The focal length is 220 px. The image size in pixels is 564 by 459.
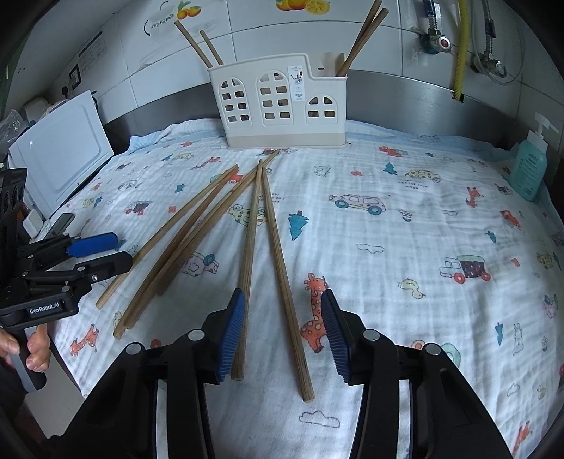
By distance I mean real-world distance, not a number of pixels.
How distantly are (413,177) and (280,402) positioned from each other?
267mm

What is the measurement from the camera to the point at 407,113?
0.314 m

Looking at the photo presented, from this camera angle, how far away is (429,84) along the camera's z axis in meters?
0.255

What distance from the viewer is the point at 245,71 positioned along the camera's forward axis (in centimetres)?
22.3

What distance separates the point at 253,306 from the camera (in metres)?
0.140

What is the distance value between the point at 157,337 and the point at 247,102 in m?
0.301

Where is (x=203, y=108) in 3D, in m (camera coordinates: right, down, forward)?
(-0.177, -0.300, 0.406)

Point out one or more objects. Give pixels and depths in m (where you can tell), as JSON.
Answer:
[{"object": "teal soap bottle", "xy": [529, 169]}, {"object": "white board", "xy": [59, 151]}, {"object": "cream utensil holder", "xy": [278, 105], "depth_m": 0.258}]

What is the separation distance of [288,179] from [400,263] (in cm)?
15.1

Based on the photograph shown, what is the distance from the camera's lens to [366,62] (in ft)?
0.928

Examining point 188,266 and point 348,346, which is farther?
point 188,266

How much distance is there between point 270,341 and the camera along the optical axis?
0.123m

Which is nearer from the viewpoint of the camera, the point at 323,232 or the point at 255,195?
the point at 323,232

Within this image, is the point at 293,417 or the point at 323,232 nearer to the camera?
the point at 293,417

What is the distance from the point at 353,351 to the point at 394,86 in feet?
1.411

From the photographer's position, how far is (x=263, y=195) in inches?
8.77

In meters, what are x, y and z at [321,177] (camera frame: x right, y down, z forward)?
(0.046, -0.071, 0.238)

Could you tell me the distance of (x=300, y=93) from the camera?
0.783 ft
